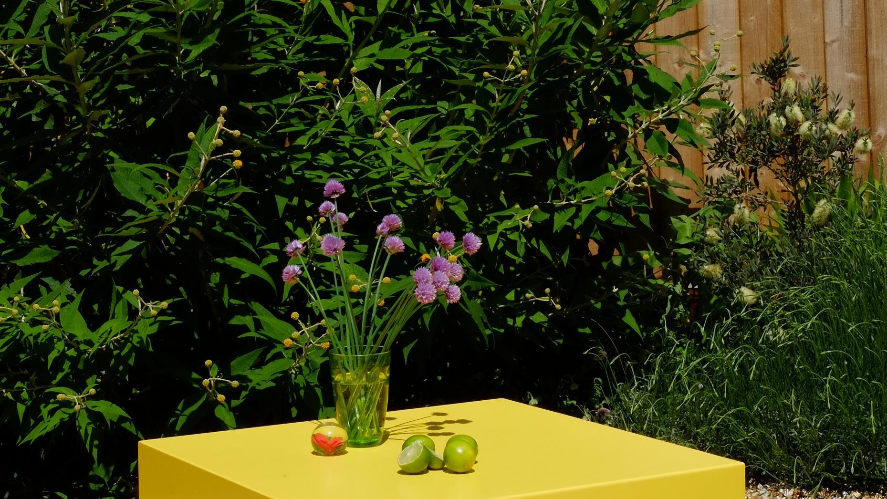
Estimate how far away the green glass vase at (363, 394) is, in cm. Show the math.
Opposite edges: (360, 355), (362, 446)
Real span ≈ 15.9 cm
Span in the image = sqrt((362 - 360)^2 + (446 - 355)^2) = 91 px
Focal length ≈ 1380 px
Distance from the camera = focal length * real span / span in the image = 1380 * 15.9 / 91 = 241.1 cm
